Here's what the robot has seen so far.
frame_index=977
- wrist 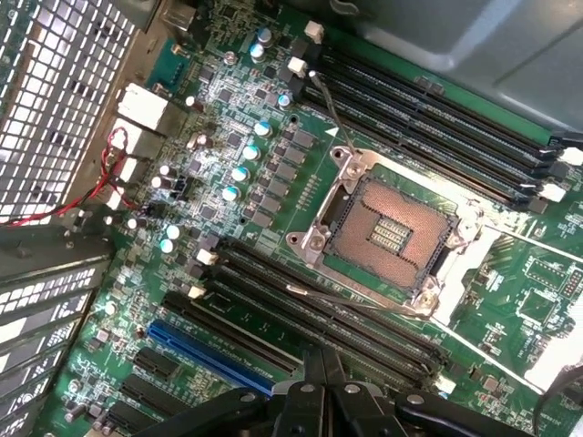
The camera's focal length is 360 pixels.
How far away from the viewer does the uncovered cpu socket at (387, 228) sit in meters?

The range from the camera to the uncovered cpu socket at (387, 228) is 0.21 m.

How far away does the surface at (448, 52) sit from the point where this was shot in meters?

The surface at (448, 52) is at a depth of 0.18 m.

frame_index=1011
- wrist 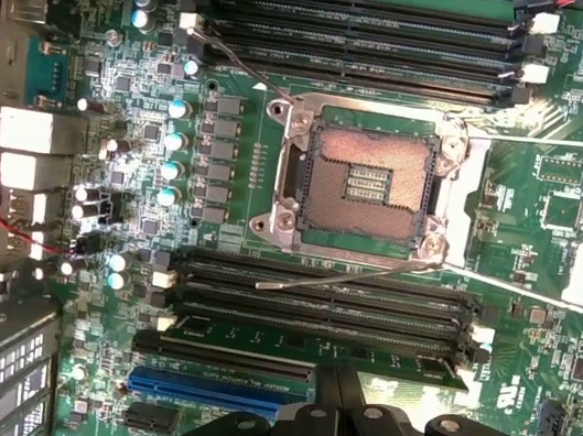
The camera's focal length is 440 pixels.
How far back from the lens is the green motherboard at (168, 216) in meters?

The range from the camera to the green motherboard at (168, 216) is 0.22 m.

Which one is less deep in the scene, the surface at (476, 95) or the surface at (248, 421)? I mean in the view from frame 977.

Of the surface at (248, 421) and the surface at (476, 95), the one nearer the lens is the surface at (248, 421).

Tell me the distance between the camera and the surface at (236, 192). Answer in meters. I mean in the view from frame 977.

The surface at (236, 192) lies at roughly 0.21 m from the camera.

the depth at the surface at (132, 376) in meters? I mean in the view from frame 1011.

The camera is separated from the surface at (132, 376) by 0.22 m.

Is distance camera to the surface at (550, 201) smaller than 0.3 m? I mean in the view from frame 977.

Yep.

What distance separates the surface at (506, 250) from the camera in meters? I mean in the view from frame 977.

The surface at (506, 250) appears at a camera distance of 0.20 m.

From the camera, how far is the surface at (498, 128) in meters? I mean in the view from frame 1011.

The surface at (498, 128) sits 0.20 m from the camera.

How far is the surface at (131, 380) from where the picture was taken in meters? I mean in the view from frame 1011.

The range from the camera to the surface at (131, 380) is 0.22 m.

